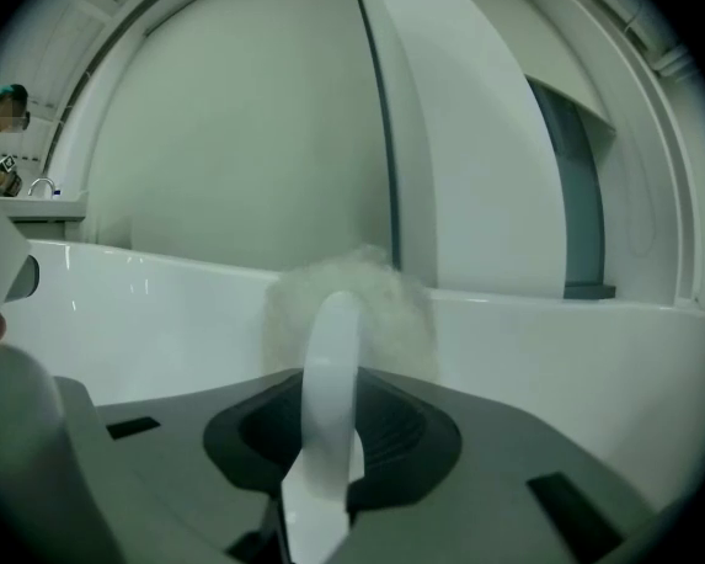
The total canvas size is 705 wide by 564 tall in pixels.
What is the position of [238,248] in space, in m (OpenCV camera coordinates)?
(-0.249, -0.072, 0.358)

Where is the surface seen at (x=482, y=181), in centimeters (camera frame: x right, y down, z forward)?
(15.1, -11.2, 17.2)

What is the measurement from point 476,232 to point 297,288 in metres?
0.19

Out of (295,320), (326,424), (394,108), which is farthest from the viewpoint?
(394,108)

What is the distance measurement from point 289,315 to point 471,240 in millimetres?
195

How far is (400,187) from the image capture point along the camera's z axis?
31.3 centimetres

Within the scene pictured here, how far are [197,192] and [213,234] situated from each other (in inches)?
4.87

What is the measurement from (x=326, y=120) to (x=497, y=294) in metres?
0.44

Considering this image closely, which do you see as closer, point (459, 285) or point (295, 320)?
point (295, 320)

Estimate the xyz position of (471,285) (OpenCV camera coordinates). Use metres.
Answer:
(0.131, 0.004, 0.187)

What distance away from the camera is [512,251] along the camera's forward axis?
0.18 metres

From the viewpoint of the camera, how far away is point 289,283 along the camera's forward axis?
12.6 cm

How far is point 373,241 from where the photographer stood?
35.2cm

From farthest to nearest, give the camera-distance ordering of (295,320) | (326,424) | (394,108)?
(394,108)
(295,320)
(326,424)

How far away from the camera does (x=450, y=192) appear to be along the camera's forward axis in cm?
17.7

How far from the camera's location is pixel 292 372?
97 millimetres

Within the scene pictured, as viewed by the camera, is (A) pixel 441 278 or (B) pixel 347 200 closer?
(A) pixel 441 278

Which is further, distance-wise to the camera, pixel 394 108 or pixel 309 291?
pixel 394 108

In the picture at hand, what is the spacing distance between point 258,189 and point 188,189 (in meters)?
0.21

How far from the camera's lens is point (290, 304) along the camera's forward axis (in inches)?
4.79

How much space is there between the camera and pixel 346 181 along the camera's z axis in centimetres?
33.6

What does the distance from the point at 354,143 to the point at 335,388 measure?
41.0cm

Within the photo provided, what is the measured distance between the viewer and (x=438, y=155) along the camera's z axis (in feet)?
0.57
